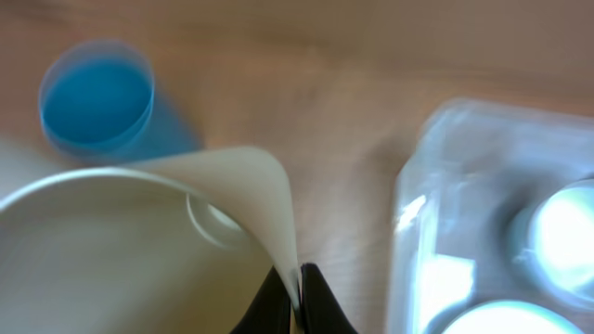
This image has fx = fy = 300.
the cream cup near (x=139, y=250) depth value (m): 0.128
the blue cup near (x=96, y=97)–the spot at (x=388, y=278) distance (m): 0.362
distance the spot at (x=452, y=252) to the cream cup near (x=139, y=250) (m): 0.346
